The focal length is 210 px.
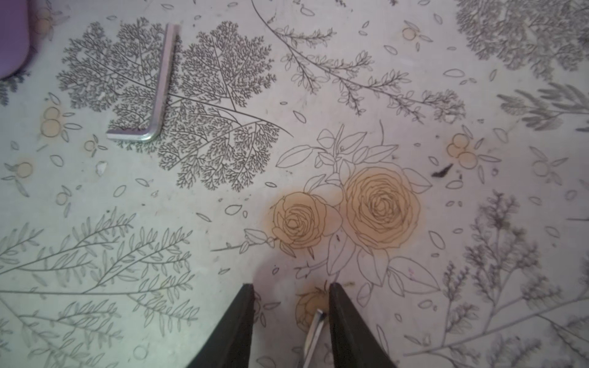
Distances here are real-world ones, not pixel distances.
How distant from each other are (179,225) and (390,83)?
0.431ft

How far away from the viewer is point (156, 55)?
0.383ft

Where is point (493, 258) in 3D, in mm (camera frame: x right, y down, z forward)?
(98, 36, 100)

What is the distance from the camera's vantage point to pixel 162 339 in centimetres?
9.7

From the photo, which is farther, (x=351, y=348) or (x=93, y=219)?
(x=93, y=219)

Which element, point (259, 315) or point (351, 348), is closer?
point (351, 348)

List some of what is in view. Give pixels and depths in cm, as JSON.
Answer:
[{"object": "thin hex key", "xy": [313, 331], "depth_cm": 9.6}]

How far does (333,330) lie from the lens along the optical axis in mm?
86

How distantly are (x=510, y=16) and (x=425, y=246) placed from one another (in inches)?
5.23

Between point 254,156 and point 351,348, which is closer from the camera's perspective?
point 351,348

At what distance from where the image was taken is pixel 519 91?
0.111m

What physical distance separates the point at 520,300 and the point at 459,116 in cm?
8.8

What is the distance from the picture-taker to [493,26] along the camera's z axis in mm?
116

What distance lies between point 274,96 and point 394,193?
3.12 inches

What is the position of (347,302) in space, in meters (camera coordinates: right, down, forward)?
(0.022, 0.045, 0.080)

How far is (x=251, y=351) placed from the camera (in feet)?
0.314

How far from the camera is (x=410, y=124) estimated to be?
109 mm

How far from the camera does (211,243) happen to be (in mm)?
102
